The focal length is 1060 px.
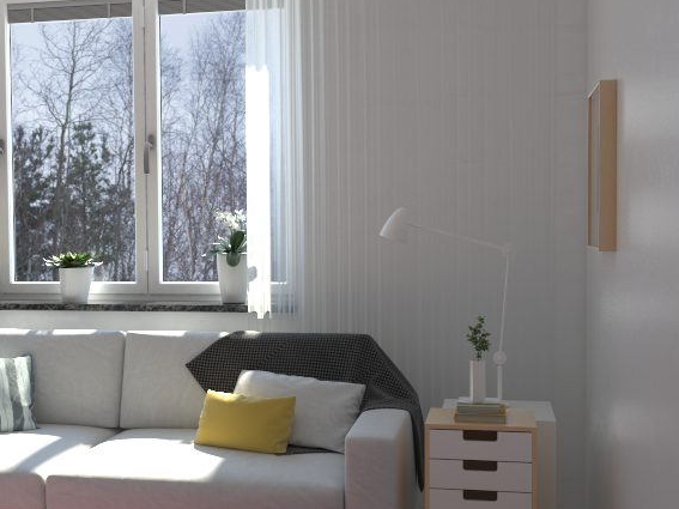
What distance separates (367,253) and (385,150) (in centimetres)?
44

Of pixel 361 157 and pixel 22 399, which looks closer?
pixel 22 399

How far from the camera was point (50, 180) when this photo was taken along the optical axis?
5.04 meters

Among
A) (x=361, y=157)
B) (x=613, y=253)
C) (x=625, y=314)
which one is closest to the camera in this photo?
(x=625, y=314)

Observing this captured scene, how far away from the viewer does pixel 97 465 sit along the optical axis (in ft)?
12.0

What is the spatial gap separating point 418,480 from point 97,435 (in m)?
1.30

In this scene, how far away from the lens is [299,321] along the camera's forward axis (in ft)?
14.9

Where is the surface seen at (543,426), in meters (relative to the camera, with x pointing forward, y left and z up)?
(3.76, -0.70, -0.60)

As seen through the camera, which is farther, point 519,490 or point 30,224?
point 30,224

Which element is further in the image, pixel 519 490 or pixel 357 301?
pixel 357 301

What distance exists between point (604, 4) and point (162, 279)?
7.68 feet

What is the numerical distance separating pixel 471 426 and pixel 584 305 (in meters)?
1.23

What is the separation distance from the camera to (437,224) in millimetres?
4437

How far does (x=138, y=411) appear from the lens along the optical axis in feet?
14.1

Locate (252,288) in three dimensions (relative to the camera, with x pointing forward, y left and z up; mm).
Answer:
(4587, 379, -145)

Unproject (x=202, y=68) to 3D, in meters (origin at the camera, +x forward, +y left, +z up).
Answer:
(4.91, 0.63, 0.86)

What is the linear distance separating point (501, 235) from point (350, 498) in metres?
1.45

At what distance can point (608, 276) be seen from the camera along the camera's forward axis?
354 centimetres

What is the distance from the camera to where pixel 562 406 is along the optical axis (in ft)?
14.7

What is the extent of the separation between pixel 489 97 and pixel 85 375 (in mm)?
2025

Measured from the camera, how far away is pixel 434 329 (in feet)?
14.7

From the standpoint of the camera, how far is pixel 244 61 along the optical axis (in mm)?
4881

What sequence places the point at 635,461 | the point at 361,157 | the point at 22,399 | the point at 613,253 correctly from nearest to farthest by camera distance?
the point at 635,461
the point at 613,253
the point at 22,399
the point at 361,157
